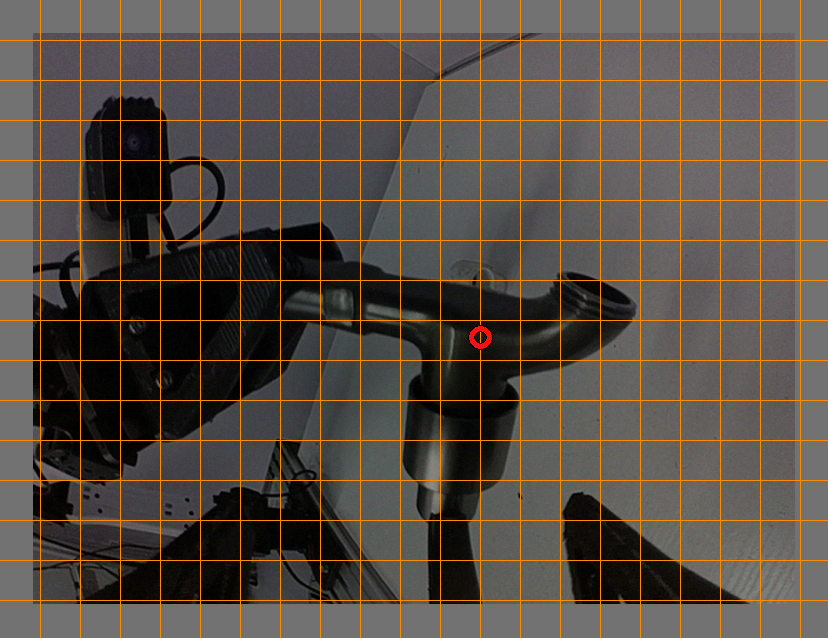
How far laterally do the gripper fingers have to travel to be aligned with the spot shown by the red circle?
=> 0.014 metres to the right
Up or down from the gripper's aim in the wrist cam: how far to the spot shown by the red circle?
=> 0.044 metres up
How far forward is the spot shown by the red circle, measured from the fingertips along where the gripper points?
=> 0.017 metres
